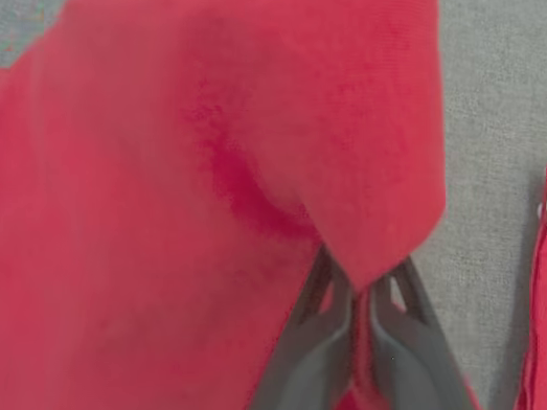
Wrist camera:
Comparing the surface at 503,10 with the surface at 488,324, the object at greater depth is the surface at 503,10.
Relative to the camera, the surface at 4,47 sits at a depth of 24.4 centimeters.
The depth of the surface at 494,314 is 22.3 centimeters.
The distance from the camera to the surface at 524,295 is 22.6 centimeters.
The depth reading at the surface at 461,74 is 25.5 centimeters.
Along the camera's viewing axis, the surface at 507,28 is 26.7 centimeters out.
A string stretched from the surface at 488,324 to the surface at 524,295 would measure 2.4 centimeters.
